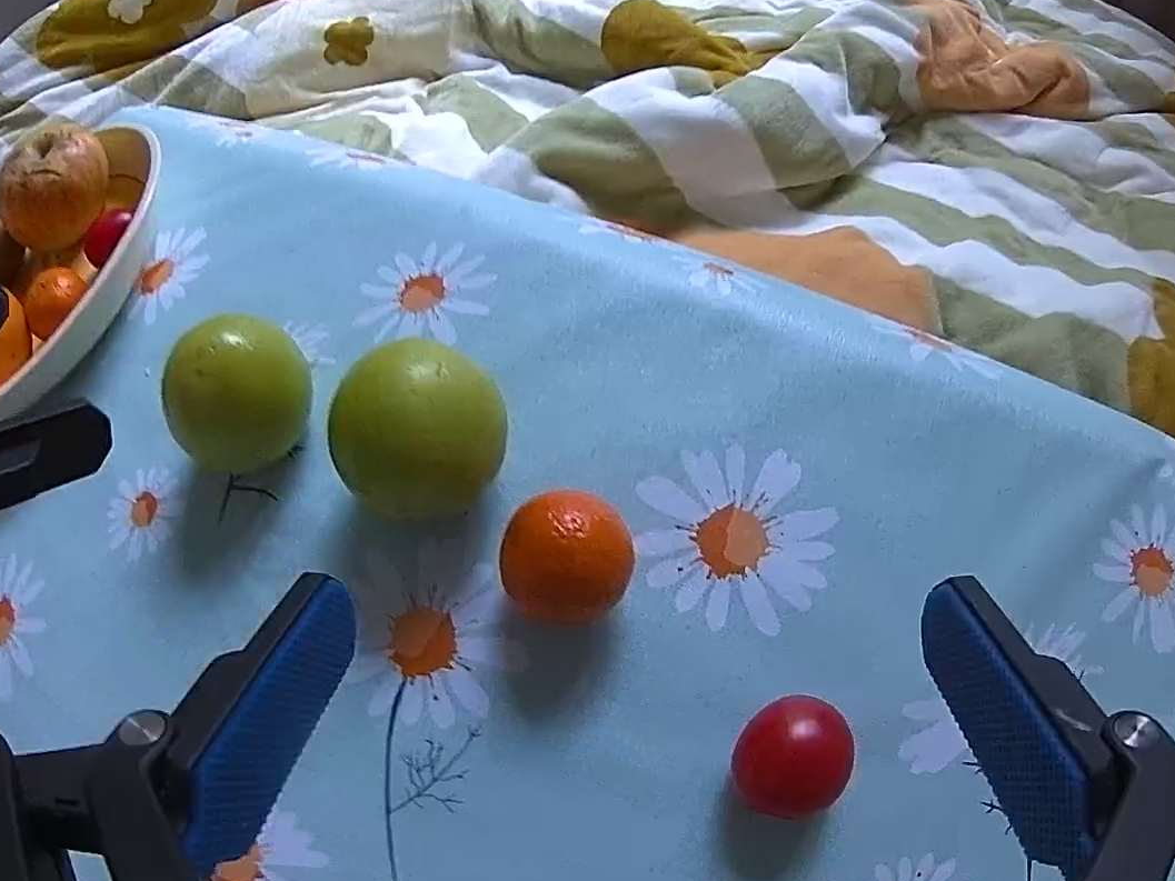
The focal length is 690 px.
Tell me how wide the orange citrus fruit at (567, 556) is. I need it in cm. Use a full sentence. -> The estimated width of the orange citrus fruit at (567, 556) is 3.6 centimeters.
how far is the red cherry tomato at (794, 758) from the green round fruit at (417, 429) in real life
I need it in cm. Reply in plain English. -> Straight-line distance, the green round fruit at (417, 429) to the red cherry tomato at (794, 758): 12.7 centimeters.
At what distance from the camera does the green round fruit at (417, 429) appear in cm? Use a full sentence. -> By my estimate, the green round fruit at (417, 429) is 17.3 centimeters from the camera.
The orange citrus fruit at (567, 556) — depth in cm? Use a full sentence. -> From the lens, the orange citrus fruit at (567, 556) is about 16.8 centimeters away.
